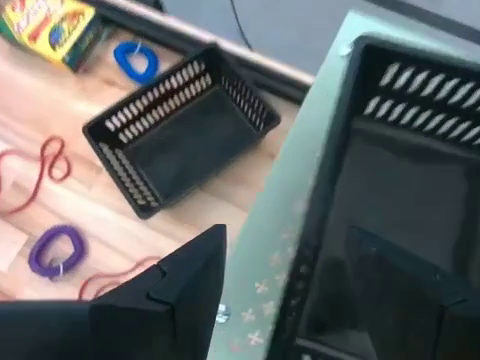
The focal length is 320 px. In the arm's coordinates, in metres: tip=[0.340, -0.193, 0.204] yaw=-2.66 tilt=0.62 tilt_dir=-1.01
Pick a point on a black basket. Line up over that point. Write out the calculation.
Black basket: pixel (424, 200)
Spot straight below the gripper: (288, 247)
Error right in the picture ≈ 0.076 m
Error up in the picture ≈ 0.026 m
Picture right, in the arm's axes = (cos(yaw), sin(yaw)) = (cos(-2.66), sin(-2.66)) = (-0.886, -0.463)
Picture up, in the arm's axes = (-sin(yaw), cos(yaw)) = (0.463, -0.886)
Move = error right * picture right + error up * picture up = 0.076 * (-0.886, -0.463) + 0.026 * (0.463, -0.886) = (-0.055, -0.058) m
New position = tip + move = (0.340, -0.193) + (-0.055, -0.058) = (0.285, -0.251) m
Distance to move = sqrt((-0.055)^2 + (-0.058)^2) = 0.080 m
Lined up before the move (within 0.02 m)? 0.080 >= 0.02, so no
